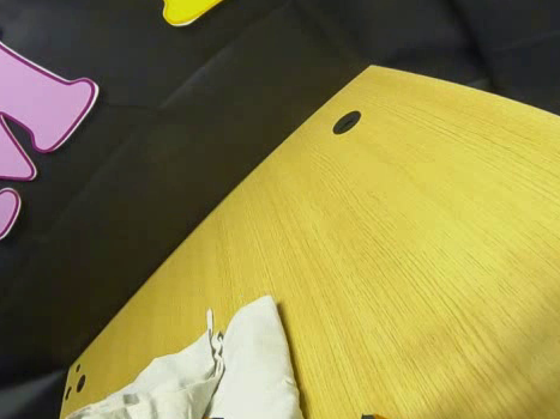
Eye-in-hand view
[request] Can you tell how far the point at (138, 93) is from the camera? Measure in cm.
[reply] 59.1
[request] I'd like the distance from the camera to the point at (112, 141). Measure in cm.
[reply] 61.2
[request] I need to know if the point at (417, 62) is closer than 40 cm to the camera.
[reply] no
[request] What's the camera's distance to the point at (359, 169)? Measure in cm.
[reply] 47.9
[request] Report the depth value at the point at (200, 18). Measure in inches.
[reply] 22.2
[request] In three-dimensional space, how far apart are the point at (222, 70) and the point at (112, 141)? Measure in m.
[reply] 0.235
